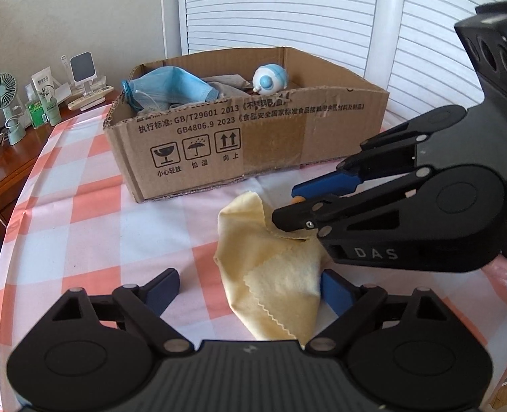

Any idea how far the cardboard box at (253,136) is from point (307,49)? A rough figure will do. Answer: 46 centimetres
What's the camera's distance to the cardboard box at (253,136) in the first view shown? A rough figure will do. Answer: 19 centimetres
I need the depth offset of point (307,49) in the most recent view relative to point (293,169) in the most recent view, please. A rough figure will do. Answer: 26 centimetres
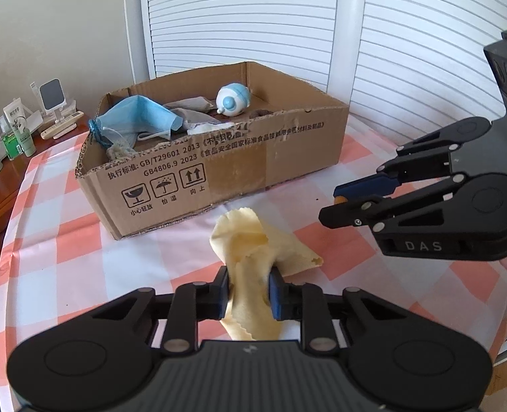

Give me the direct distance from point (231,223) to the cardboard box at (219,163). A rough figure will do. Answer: 6 centimetres
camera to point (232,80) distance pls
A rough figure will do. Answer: 40 centimetres
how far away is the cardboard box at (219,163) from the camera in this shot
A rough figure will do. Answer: 20 centimetres
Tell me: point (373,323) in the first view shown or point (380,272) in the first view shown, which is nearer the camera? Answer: Point (373,323) in the first view shown
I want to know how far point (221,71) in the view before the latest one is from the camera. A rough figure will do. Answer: 37 centimetres
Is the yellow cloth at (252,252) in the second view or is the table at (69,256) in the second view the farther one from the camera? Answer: The table
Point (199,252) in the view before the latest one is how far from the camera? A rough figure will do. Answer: 17 centimetres
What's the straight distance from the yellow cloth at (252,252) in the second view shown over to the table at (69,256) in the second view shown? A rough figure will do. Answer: 18 centimetres
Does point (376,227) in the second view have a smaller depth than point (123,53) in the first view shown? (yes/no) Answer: Yes
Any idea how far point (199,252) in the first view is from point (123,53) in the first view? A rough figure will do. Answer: 92 centimetres
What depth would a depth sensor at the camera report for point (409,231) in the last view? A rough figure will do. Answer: 10 centimetres
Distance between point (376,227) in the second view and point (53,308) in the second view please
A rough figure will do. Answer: 25 centimetres
